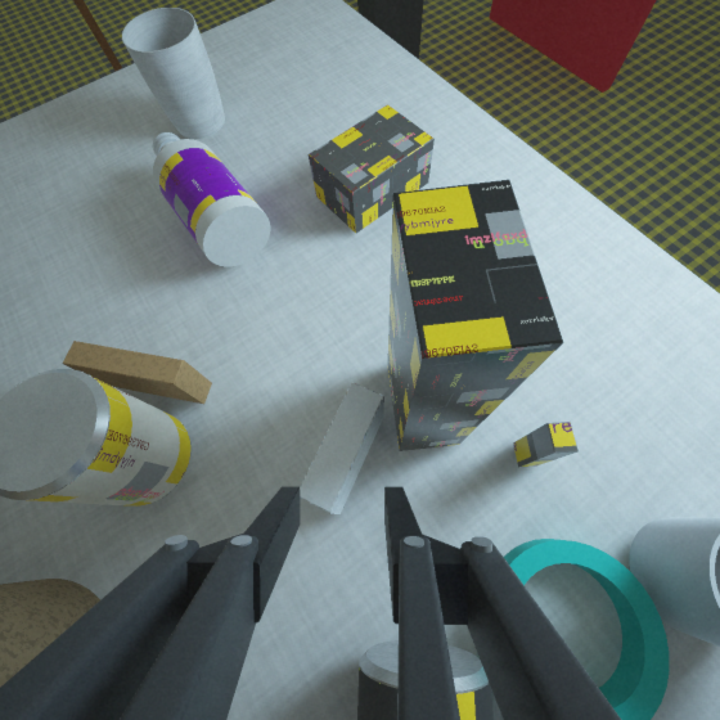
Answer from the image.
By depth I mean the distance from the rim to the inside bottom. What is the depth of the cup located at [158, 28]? 0.094 m.
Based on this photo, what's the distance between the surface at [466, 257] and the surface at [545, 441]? 0.157 m.
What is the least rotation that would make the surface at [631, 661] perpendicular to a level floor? 0°.
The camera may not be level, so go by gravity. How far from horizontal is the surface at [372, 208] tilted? 90°.
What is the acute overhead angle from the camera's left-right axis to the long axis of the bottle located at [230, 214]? 54°.
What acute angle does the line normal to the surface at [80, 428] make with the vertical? 0°.
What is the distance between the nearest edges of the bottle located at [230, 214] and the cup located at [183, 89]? 0.040 m.
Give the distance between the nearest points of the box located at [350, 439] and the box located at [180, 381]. 0.119 m.
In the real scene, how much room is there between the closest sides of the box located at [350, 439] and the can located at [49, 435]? 0.102 m.
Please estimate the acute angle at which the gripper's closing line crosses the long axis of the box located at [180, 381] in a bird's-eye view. 11°.
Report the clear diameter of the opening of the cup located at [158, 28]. 0.070 m.
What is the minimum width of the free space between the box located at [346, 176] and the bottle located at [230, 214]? 0.064 m.
